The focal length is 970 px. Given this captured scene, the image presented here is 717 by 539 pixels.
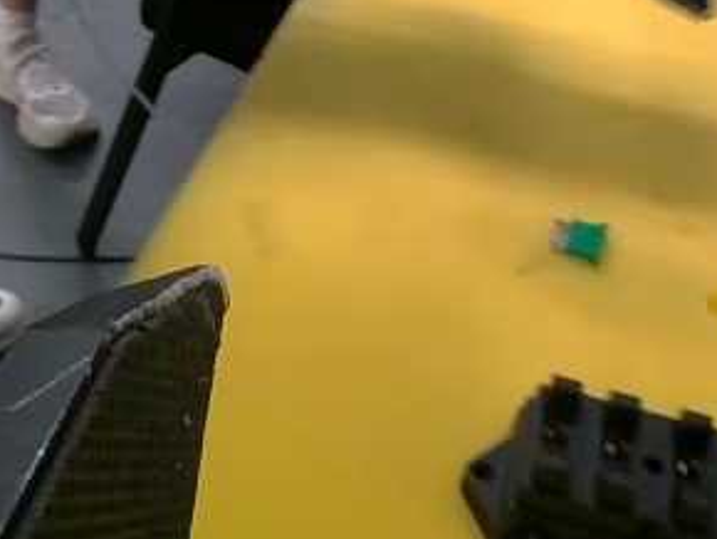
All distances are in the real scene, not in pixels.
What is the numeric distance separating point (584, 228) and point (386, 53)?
0.441 feet

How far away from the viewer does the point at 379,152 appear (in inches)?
14.03

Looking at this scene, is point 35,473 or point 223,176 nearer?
point 35,473

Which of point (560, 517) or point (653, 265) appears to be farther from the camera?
point (653, 265)

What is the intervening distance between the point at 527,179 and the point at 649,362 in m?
0.093

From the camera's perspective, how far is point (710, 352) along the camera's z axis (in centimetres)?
29.1

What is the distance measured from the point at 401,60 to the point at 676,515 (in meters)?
0.247

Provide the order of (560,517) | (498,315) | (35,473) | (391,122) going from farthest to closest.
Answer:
(391,122) > (498,315) > (560,517) > (35,473)

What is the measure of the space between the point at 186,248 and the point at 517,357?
108mm

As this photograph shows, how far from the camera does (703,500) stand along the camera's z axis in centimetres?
21.4

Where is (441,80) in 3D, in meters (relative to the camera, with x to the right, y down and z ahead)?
(0.035, -0.078, 0.398)

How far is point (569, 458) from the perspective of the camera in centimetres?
22.5

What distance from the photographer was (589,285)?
0.310 meters

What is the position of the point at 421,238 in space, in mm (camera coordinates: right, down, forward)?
(22, -10, 321)

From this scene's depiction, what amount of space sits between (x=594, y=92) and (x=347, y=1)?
126mm

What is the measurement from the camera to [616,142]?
0.374m

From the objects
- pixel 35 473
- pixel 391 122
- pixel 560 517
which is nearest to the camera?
pixel 35 473

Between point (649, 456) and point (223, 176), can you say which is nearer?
point (649, 456)

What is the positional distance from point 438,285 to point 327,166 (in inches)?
2.74

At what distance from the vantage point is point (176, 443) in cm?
8.9

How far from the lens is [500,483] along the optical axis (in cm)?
24.2

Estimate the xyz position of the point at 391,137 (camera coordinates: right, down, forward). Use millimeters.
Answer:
(14, -50, 365)

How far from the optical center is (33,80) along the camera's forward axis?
1560 millimetres
